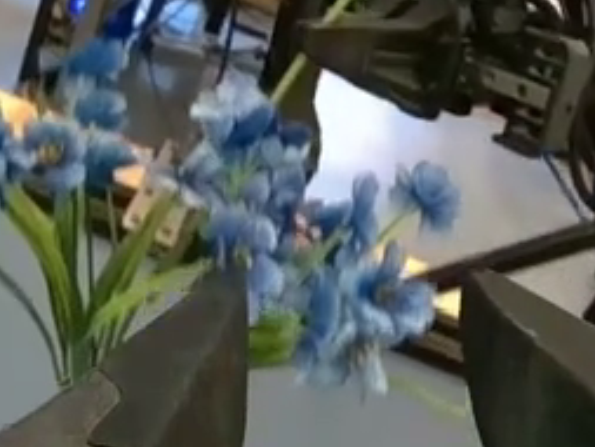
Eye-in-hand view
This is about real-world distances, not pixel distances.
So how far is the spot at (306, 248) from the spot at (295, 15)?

Around 405 mm.

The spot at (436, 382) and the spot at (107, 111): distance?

Around 510 mm.

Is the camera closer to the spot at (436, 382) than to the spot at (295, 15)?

Nope.

